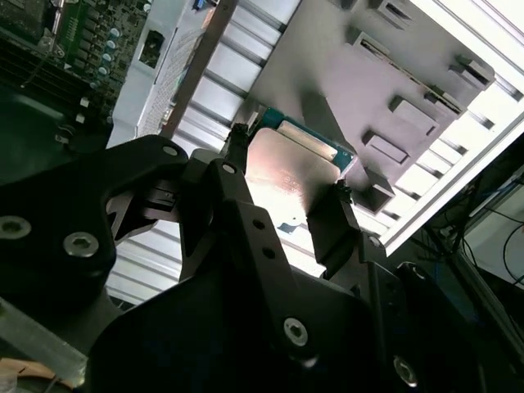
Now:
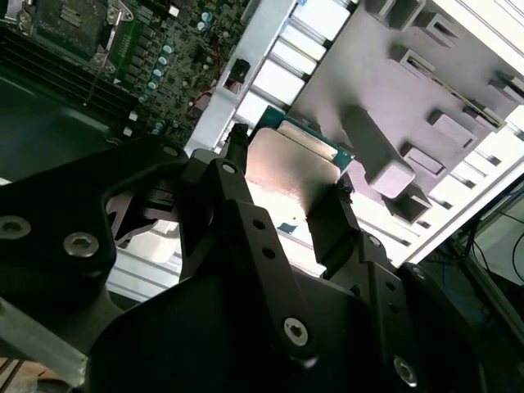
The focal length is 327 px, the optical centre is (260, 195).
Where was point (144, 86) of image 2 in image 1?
[96, 71]
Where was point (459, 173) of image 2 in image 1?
[426, 163]
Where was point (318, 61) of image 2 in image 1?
[273, 46]
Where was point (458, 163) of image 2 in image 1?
[423, 151]
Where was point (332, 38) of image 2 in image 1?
[286, 22]
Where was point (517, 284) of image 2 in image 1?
[508, 282]
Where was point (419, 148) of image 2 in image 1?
[382, 136]
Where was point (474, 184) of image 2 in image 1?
[442, 174]
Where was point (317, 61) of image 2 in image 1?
[272, 46]
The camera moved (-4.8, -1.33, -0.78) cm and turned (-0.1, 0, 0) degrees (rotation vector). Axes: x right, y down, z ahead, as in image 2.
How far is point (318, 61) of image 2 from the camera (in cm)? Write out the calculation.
Same point in image 1: (273, 46)
Lens distortion: small
Corrected for the turn = (273, 46) rotated by (0.1, 0, 0) degrees = (273, 45)
Shift in x = 273 − 318 = -45 px
Pixels from centre = 273 − 260 = 13 px
Depth = (focal length × move right − pixels from centre × move ahead) / shift = (327 × (-4.8) − 13 × (-0.78)) / (-45) = (-1569.6 − (-10.14)) / (-45) = -1559.46 / (-45) = 34.7 cm
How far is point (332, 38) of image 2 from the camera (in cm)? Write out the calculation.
Same point in image 1: (286, 22)
Lens distortion: small
Corrected for the turn = (286, 22) rotated by (0.1, 0, 0) degrees = (286, 21)
Shift in x = 286 − 332 = -46 px
Pixels from centre = 286 − 260 = 26 px
Depth = (focal length × move right − pixels from centre × move ahead) / shift = (327 × (-4.8) − 26 × (-0.78)) / (-46) = (-1569.6 − (-20.28)) / (-46) = -1549.32 / (-46) = 33.7 cm
